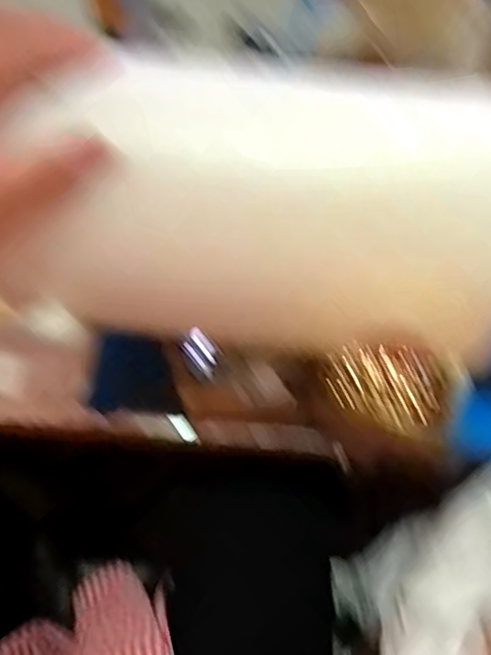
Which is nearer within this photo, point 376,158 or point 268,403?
point 376,158

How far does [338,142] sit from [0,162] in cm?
16.4

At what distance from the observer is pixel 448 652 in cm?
41.0

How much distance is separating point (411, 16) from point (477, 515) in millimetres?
443

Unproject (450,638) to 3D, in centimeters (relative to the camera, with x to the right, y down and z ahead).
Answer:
(15.4, 23.5, 41.2)

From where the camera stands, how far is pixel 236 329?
341 millimetres

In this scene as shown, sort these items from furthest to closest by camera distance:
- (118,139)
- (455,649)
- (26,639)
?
(26,639)
(455,649)
(118,139)

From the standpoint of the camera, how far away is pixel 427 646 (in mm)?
416

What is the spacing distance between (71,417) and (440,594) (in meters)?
0.321

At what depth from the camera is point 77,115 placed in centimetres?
28.2

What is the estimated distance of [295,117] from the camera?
1.008ft

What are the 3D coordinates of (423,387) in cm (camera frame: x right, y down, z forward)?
(13.5, 4.6, 42.5)

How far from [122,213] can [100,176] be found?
0.020 meters

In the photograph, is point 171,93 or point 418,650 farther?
point 418,650

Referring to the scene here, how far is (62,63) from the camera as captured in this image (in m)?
0.284

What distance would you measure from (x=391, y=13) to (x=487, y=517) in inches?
17.73

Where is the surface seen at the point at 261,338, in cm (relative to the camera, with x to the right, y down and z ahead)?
(1.0, 0.7, 34.0)

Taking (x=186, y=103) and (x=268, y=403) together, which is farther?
(x=268, y=403)

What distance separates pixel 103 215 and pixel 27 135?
0.047 m

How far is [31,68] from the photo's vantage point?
284mm

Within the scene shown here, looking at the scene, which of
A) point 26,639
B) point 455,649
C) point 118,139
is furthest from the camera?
point 26,639

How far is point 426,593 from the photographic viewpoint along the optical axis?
16.69 inches

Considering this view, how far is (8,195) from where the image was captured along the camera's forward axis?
0.906ft
